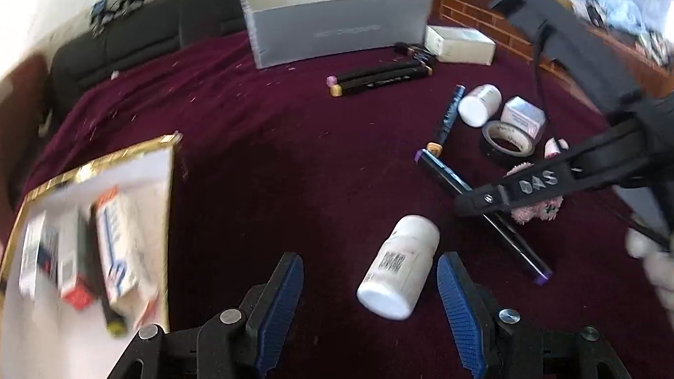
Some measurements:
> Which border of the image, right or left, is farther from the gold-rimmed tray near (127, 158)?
right
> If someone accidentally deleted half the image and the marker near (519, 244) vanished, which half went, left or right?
right
